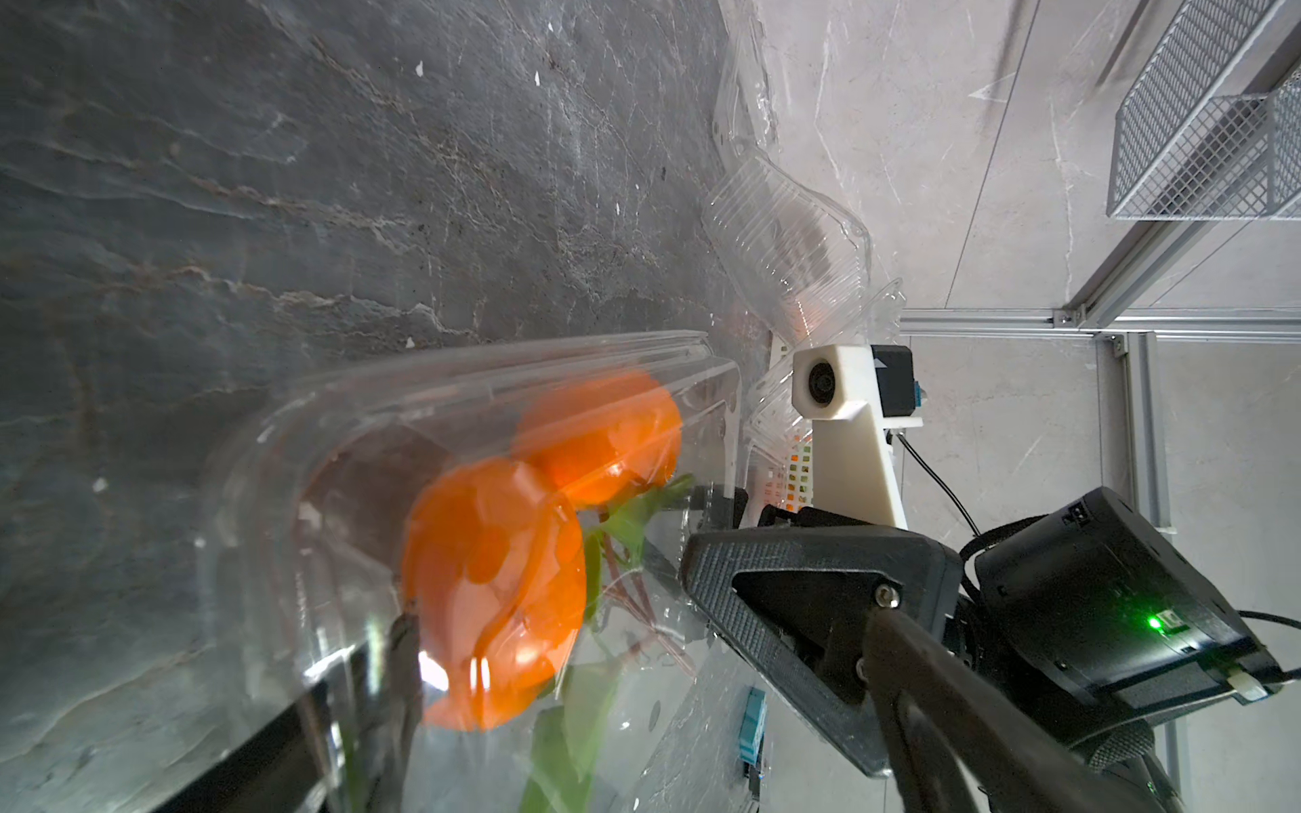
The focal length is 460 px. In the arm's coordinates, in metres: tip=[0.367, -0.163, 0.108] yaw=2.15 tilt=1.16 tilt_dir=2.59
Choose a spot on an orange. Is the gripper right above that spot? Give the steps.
Orange: pixel (494, 571)
Going straight down, the gripper lands at: (369, 562)
Offset right in the image ≈ -0.004 m
Offset up in the image ≈ 0.010 m
Image right, in the arm's axes = (cos(yaw), sin(yaw)) = (cos(2.15), sin(2.15)) = (-0.547, 0.837)
Image up, in the arm's axes = (-sin(yaw), cos(yaw)) = (-0.837, -0.547)
Move = offset right * image right + offset up * image up = -0.004 * (-0.547, 0.837) + 0.010 * (-0.837, -0.547) = (-0.006, -0.009) m
New position = tip + move = (0.367, -0.163) + (-0.006, -0.009) = (0.361, -0.172) m
Length of the move = sqrt((-0.006)^2 + (-0.009)^2) = 0.011 m
Lined up (within 0.02 m)? 0.011 < 0.02, so yes
